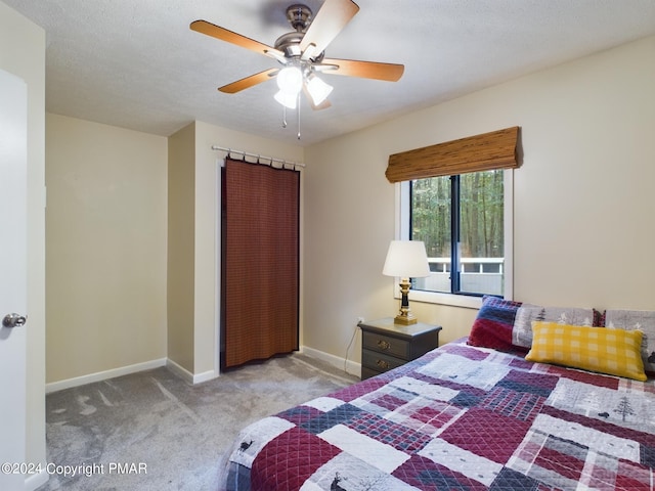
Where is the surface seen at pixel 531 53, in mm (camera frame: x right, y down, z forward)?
(1221, -1148, 2064)

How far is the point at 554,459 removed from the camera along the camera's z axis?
103 cm

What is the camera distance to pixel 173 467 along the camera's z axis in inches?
79.0

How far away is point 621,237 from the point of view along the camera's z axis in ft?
6.48

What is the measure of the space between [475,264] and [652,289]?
1077 mm

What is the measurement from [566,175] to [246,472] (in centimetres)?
237

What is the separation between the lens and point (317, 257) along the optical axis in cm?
392

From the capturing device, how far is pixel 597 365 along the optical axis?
1694mm

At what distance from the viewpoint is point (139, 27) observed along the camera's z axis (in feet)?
5.96

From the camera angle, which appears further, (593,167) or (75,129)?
(75,129)

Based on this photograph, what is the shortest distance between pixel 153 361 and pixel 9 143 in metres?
2.69

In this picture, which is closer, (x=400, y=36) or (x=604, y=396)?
(x=604, y=396)

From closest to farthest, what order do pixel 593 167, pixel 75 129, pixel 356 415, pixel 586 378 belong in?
pixel 356 415 < pixel 586 378 < pixel 593 167 < pixel 75 129

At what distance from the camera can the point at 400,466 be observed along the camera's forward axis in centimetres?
100

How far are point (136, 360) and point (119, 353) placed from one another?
0.19m

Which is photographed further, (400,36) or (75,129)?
(75,129)

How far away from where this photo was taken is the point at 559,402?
1.40 m

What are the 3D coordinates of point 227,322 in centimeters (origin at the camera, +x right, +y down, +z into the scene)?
(-98, 76, 339)

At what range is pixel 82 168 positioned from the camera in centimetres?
321

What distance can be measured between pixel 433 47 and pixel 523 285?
1638 millimetres

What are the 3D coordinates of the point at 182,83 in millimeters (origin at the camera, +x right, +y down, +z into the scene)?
(-1032, -1156, 2459)

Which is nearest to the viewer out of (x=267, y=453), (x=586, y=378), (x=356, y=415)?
(x=267, y=453)

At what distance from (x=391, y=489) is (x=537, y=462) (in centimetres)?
46
